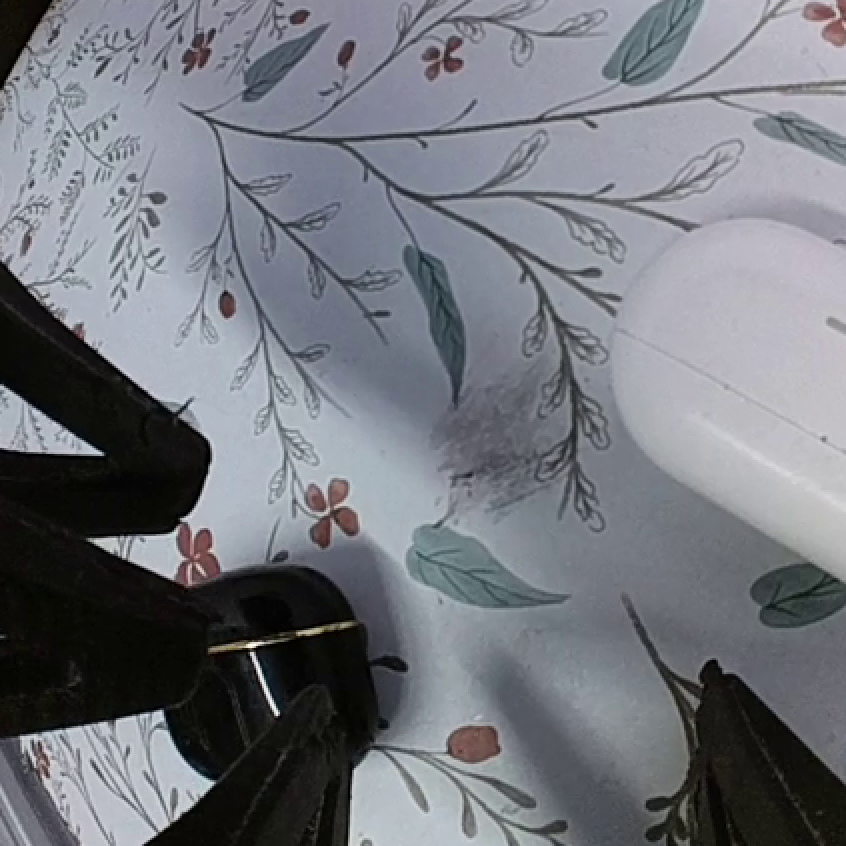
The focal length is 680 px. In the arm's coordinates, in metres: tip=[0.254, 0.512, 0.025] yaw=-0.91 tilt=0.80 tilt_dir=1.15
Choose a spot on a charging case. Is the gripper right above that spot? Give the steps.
Charging case: at (843, 409)
Spot straight below the gripper: (558, 693)
Gap right in the image ≈ 0.048 m
Gap up in the image ≈ 0.040 m
Image right, in the arm's axes = (cos(yaw), sin(yaw)) = (cos(-0.91), sin(-0.91)) = (0.614, -0.790)
Image up, in the arm's axes = (-sin(yaw), cos(yaw)) = (0.790, 0.614)
Move = gap right · image right + gap up · image up = 0.048 · (0.614, -0.790) + 0.040 · (0.790, 0.614) = (0.061, -0.013) m
Target = tip + move = (0.254, 0.512) + (0.061, -0.013) = (0.315, 0.499) m
Length of the move = √(0.061² + (-0.013)²) = 0.062 m
Lined up (within 0.02 m)? 0.062 ≥ 0.02, so no
